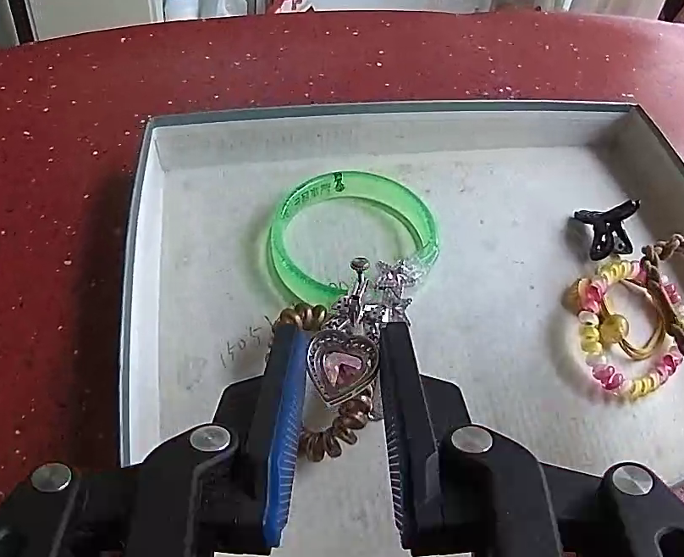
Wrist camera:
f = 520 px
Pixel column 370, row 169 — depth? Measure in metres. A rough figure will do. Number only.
0.27
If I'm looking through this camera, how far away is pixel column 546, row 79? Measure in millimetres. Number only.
341
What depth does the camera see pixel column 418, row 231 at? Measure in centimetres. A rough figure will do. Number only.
24
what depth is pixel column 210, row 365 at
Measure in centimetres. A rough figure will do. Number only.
20
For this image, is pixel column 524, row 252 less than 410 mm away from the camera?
yes
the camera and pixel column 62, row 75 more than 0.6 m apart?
no
